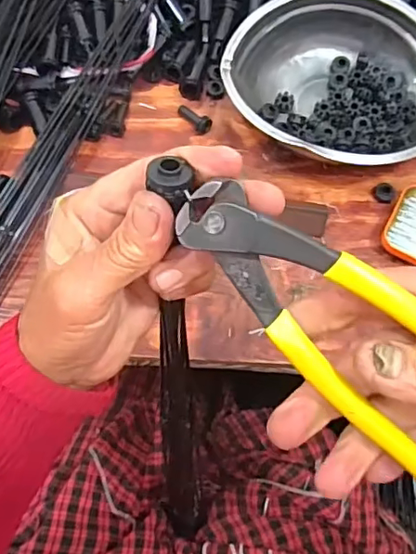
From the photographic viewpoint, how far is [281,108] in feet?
1.83

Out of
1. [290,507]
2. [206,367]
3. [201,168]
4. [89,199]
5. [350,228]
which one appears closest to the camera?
[201,168]

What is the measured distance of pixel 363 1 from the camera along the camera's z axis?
21.08 inches

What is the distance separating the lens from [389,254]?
50.7 centimetres

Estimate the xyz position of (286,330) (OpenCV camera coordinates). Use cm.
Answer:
(3.2, 2.2, 22.7)

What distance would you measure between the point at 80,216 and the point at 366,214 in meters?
0.35

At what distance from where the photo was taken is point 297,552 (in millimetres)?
569

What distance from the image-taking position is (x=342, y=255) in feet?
0.71

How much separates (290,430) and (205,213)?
98mm

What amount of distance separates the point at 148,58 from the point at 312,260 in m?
0.41

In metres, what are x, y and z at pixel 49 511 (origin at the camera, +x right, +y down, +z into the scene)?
(-0.157, 0.232, 0.546)

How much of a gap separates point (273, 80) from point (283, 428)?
432 mm

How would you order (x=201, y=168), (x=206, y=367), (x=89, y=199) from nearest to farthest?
(x=201, y=168), (x=89, y=199), (x=206, y=367)

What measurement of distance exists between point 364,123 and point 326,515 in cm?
41.1

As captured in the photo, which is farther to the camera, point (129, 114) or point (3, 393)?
point (129, 114)

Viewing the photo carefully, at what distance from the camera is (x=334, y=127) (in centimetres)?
55.2

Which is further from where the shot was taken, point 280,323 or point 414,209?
point 414,209

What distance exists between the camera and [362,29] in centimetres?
56.6

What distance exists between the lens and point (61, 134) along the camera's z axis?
51.5cm

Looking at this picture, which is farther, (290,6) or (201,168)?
(290,6)

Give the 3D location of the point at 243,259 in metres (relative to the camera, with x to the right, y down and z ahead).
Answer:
(0.014, -0.007, 0.225)

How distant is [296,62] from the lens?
578 millimetres

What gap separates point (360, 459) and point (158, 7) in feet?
1.66
